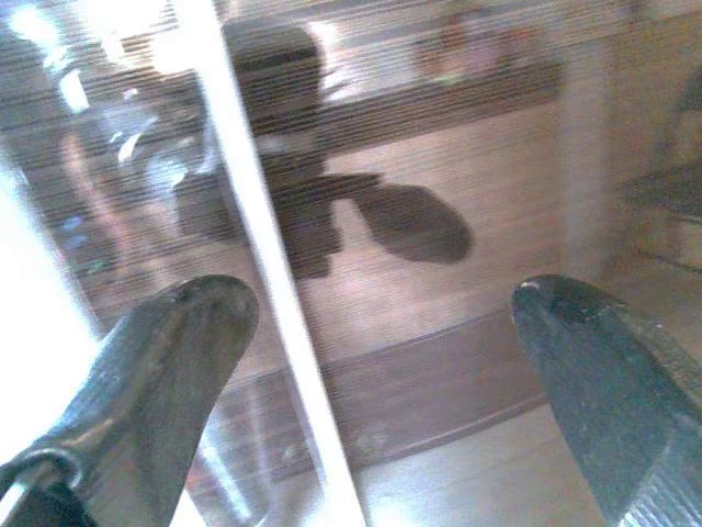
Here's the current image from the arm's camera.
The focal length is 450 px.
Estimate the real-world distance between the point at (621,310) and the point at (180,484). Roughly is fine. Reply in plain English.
Roughly 8 centimetres in a straight line.

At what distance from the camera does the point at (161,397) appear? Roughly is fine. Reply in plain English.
About 6 centimetres.

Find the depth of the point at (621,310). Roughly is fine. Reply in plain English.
Looks like 7 centimetres.

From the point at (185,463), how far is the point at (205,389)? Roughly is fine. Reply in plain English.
1 centimetre or so.

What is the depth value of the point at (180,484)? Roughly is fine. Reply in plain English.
The camera is 7 centimetres from the point at (180,484).

